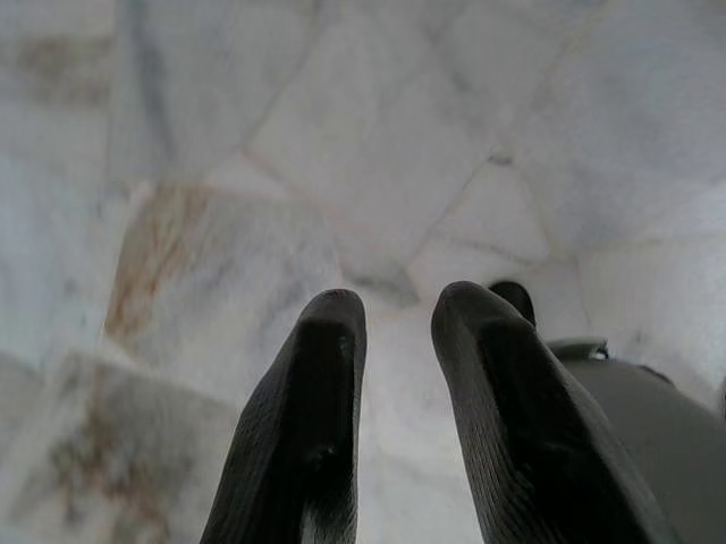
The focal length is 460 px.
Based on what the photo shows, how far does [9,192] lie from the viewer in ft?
2.807

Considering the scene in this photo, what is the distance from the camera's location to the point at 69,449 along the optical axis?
0.819 m

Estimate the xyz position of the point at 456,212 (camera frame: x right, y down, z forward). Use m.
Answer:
(0.124, -0.087, 0.660)

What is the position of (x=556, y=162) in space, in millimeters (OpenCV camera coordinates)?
(256, -153, 634)

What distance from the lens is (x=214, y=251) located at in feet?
2.424

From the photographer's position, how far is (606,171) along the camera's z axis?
24.52 inches

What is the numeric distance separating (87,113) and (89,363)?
45.1cm

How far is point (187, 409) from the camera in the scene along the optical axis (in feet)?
2.471

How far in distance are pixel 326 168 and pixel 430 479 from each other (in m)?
0.489

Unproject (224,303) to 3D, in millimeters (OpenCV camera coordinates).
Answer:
(-232, 47, 735)

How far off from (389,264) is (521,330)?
60.5cm

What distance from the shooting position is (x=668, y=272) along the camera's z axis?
61.1 cm

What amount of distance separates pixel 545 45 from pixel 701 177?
27.3 centimetres

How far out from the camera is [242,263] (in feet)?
2.386

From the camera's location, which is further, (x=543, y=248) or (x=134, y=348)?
(x=134, y=348)

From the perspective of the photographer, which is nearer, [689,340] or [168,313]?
[689,340]

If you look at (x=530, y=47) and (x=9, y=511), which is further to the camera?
(x=9, y=511)

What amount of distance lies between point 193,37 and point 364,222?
450mm

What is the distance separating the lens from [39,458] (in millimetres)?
834

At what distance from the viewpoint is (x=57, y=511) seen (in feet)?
2.715

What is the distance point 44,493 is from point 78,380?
8.82 inches
